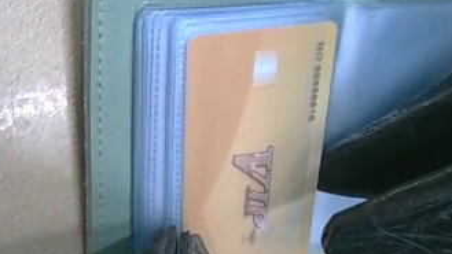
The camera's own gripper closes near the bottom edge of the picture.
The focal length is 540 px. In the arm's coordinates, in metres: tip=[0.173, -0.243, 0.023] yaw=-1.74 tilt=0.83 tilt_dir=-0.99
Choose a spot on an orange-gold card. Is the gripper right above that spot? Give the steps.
Orange-gold card: at (257, 84)
Where the gripper would land: (150, 226)
Error right in the picture: about 0.026 m
Error up in the picture: about 0.042 m
Picture right, in the arm's axes = (cos(yaw), sin(yaw)) = (cos(-1.74), sin(-1.74)) = (-0.168, -0.986)
Picture up, in the arm's axes = (-sin(yaw), cos(yaw)) = (0.986, -0.168)
Move = error right * picture right + error up * picture up = 0.026 * (-0.168, -0.986) + 0.042 * (0.986, -0.168) = (0.037, -0.033) m
Goal = tip + move = (0.173, -0.243) + (0.037, -0.033) = (0.210, -0.276) m
Length of the move = sqrt(0.037^2 + (-0.033)^2) = 0.050 m
Lined up (within 0.02 m)? 0.050 >= 0.02, so no
